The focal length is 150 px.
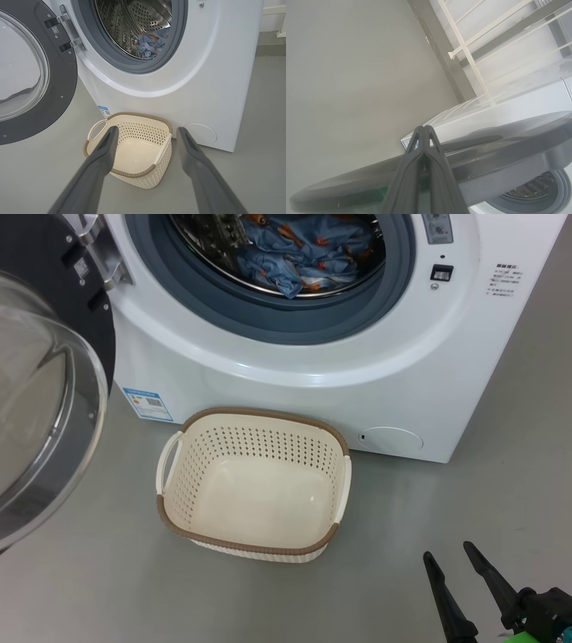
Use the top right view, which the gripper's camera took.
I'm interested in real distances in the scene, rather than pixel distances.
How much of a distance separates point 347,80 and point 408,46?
468 mm

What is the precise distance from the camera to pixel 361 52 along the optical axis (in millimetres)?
715

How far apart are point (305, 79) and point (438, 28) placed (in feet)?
3.039

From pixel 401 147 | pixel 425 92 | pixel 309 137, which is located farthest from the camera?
pixel 425 92

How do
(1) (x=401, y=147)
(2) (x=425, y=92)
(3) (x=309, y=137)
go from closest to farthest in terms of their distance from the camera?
(3) (x=309, y=137) → (1) (x=401, y=147) → (2) (x=425, y=92)

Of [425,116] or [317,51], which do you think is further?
[425,116]

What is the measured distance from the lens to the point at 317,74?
558 mm

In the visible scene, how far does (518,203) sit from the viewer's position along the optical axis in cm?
54.0

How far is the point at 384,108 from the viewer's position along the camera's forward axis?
72.5 centimetres

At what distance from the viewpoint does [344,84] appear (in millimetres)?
623

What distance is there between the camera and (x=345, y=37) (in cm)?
68.4

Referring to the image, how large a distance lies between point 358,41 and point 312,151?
542 mm

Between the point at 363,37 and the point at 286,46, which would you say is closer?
the point at 286,46

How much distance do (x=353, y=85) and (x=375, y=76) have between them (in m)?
0.123

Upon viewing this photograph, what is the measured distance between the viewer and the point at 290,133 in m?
0.459

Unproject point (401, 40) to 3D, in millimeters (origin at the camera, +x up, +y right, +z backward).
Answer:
(422, -177, -915)

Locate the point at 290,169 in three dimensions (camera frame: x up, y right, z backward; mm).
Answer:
(-193, -427, -434)

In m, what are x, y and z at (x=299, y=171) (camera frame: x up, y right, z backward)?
(-0.205, -0.408, -0.448)

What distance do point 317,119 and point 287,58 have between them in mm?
245

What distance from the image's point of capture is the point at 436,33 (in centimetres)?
105.0

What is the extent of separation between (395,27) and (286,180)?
0.916 meters

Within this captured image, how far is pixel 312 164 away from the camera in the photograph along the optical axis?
0.477 metres
